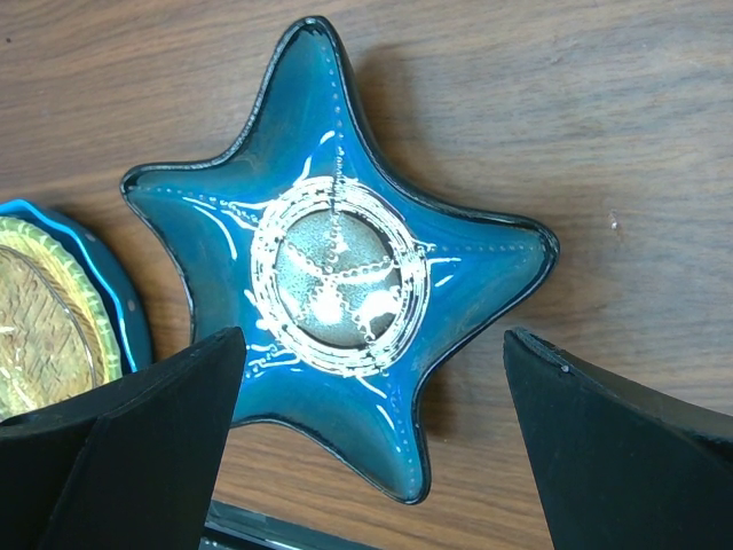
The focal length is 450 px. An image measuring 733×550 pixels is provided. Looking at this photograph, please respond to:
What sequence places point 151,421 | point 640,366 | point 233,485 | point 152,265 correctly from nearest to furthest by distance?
point 151,421
point 640,366
point 152,265
point 233,485

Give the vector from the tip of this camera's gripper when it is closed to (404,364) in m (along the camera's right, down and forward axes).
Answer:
(0.016, 0.024, 0.078)

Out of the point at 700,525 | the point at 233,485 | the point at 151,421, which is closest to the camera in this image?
the point at 700,525

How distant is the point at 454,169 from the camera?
208 millimetres

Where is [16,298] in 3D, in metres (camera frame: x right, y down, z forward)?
(-0.265, 0.012, 0.328)

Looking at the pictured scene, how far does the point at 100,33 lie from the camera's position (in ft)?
0.886

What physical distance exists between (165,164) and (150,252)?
9.5 cm

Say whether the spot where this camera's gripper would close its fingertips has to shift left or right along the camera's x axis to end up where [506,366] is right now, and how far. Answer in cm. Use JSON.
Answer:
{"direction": "right", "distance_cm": 4.5}

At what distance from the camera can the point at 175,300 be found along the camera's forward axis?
297 mm

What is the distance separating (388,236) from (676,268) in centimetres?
12.3

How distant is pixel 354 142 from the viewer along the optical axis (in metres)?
0.186

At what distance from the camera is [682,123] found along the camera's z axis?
6.74 inches

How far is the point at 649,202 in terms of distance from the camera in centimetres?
18.1

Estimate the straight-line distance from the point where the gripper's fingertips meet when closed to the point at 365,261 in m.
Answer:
0.083

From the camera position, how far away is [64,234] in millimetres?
286

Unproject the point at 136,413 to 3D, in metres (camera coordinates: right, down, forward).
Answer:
(-0.045, 0.024, 0.083)

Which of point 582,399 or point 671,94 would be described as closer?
point 582,399

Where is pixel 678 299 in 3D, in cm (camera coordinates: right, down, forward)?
(12.6, 0.7, 18.5)

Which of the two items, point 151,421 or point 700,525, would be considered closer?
point 700,525

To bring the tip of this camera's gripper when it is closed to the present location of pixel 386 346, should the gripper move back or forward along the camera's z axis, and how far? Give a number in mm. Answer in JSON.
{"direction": "forward", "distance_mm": 84}

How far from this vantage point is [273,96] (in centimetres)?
19.3

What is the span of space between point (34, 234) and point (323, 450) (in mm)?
232

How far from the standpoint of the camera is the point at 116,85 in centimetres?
27.5

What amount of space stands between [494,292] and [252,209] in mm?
137

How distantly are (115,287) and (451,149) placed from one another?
0.226 metres

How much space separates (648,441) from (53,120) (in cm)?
37.6
